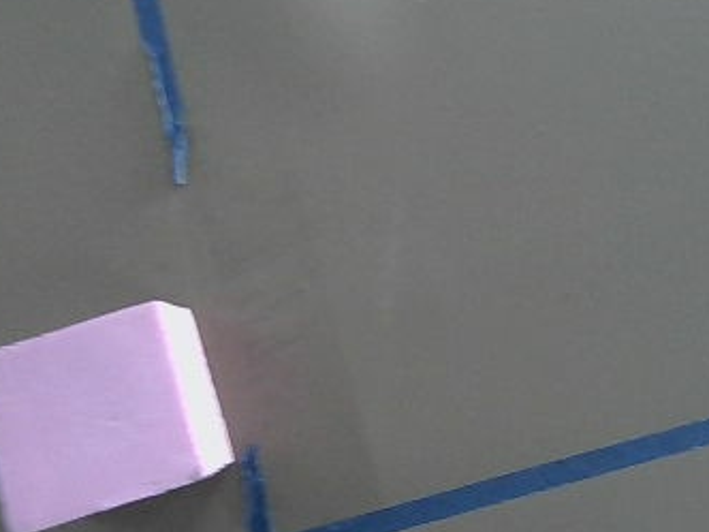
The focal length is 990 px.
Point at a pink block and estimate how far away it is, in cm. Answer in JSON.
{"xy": [101, 415], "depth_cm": 31.7}
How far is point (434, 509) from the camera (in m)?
0.378
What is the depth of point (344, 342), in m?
0.383
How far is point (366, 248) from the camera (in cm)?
38.7
